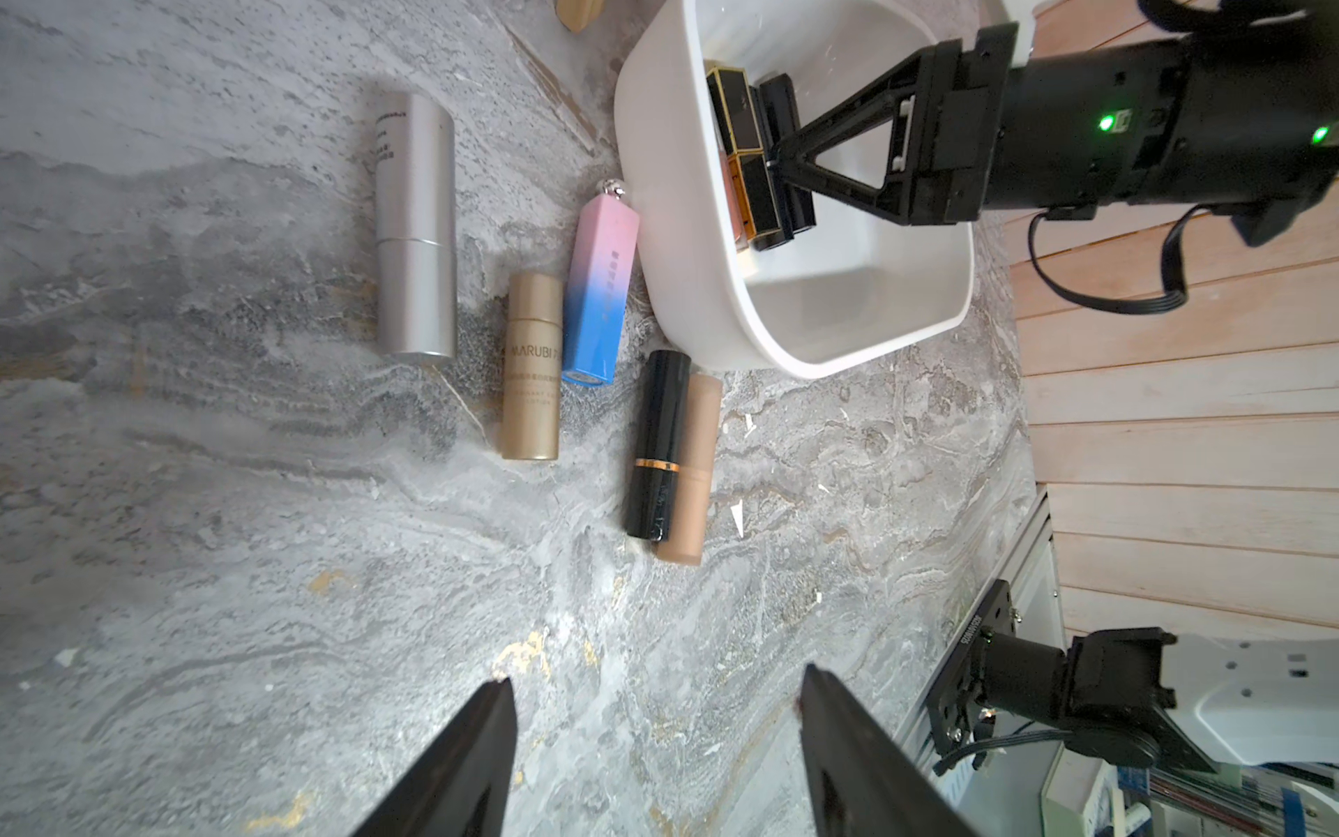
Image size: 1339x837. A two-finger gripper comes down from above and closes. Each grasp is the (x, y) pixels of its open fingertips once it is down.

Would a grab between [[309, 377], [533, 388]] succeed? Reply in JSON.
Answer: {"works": false, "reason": "blocked"}

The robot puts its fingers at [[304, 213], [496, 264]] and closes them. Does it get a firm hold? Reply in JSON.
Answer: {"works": true}

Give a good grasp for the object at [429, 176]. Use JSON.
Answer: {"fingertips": [[329, 224], [478, 257]]}

